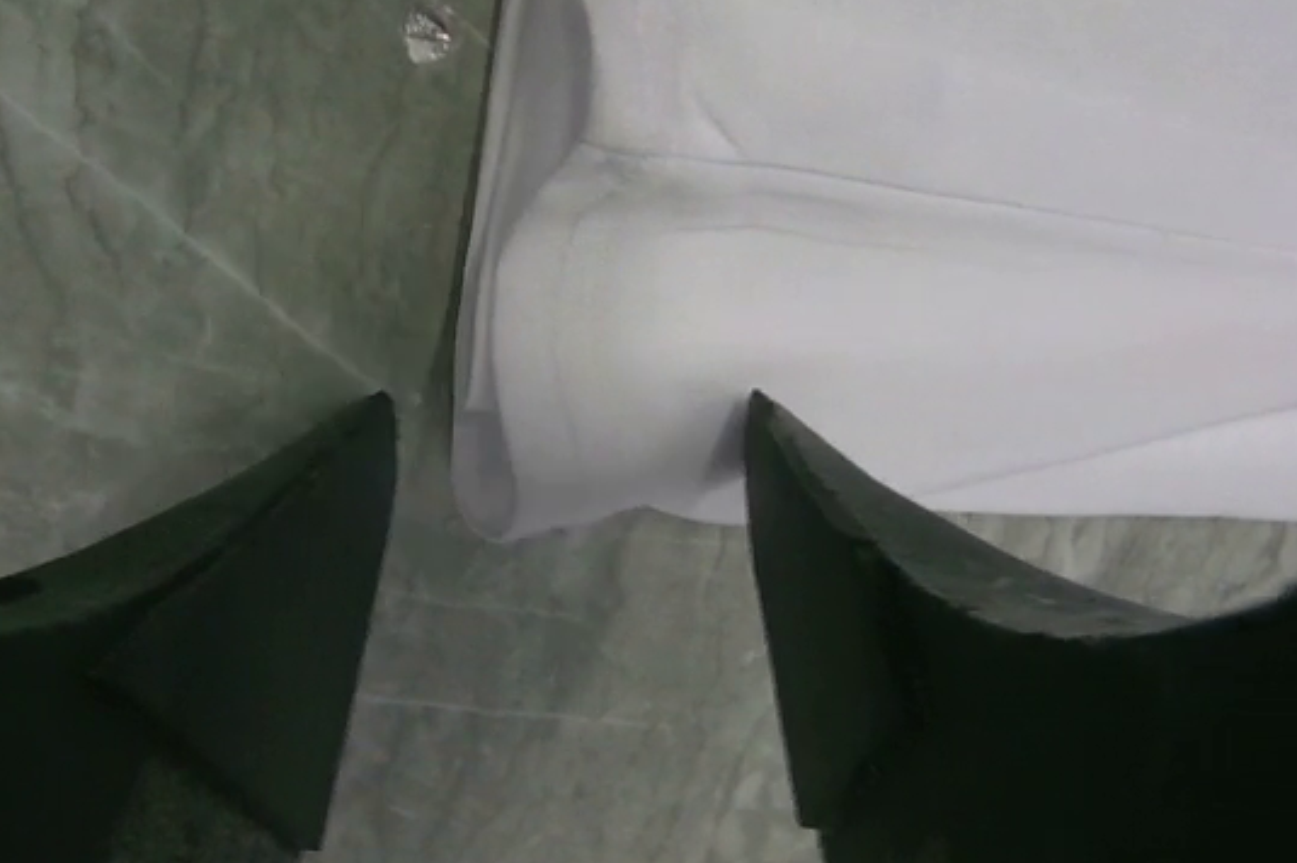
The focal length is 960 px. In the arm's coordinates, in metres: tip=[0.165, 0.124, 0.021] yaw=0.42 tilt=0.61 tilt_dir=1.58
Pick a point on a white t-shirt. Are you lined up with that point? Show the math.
White t-shirt: pixel (946, 39)
Going straight down, the gripper lands at: (553, 398)
Offset right in the picture ≈ 0.071 m
Offset up in the picture ≈ 0.055 m
Picture right, in the arm's axes = (cos(yaw), sin(yaw)) = (cos(0.42), sin(0.42)) = (0.913, 0.408)
Picture up, in the arm's axes = (-sin(yaw), cos(yaw)) = (-0.408, 0.913)
Move = offset right × picture right + offset up × picture up = 0.071 × (0.913, 0.408) + 0.055 × (-0.408, 0.913) = (0.042, 0.079) m
New position = tip + move = (0.165, 0.124) + (0.042, 0.079) = (0.207, 0.203) m
Distance to move = √(0.042² + 0.079²) = 0.089 m
Lined up (within 0.02 m)? 0.089 ≥ 0.02, so no
